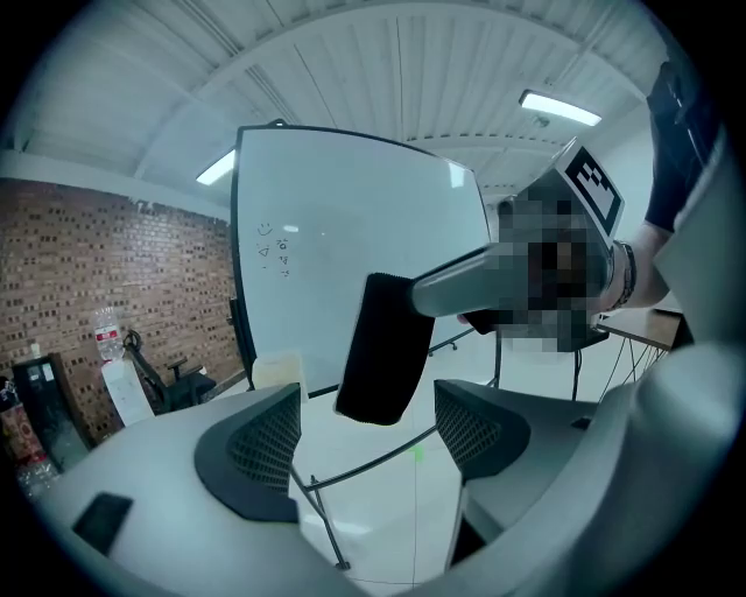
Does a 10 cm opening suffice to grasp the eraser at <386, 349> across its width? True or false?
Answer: True
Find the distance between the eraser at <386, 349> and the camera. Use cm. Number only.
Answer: 12.3
